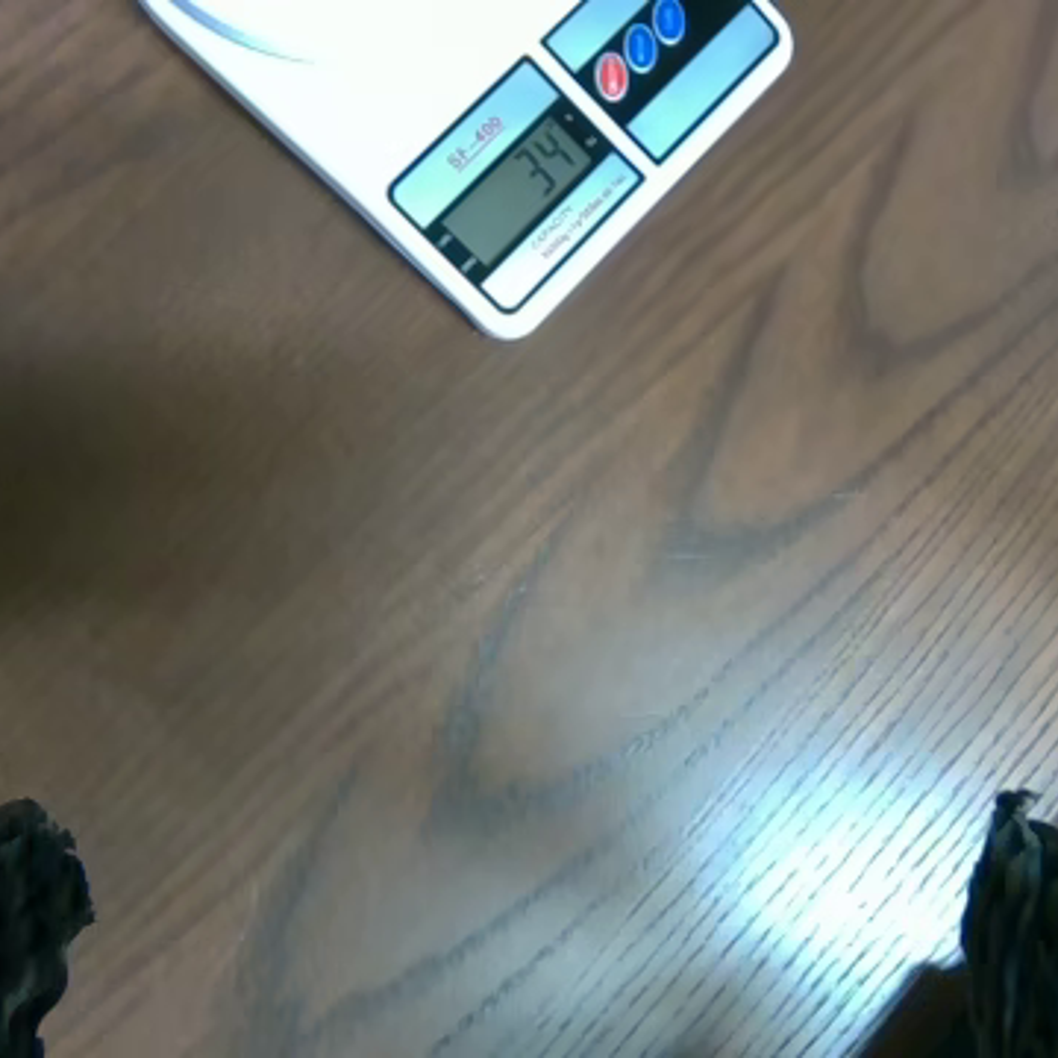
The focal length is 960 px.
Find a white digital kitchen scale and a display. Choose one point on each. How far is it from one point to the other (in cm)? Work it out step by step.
White digital kitchen scale: at (504, 119), depth ≈ 30.6 cm
Display: at (536, 174), depth ≈ 30.7 cm
Gap in the image plane ≈ 2.0 cm
Depth gap = 30.7 - 30.6 = 0.1 cm
Total distance = sqrt(gap in the image plane^2 + depth gap^2) = sqrt(2.0^2 + 0.1^2) = 2.0 cm
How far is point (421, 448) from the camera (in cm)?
31.0
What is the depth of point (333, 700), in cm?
29.8
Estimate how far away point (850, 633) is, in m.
0.322
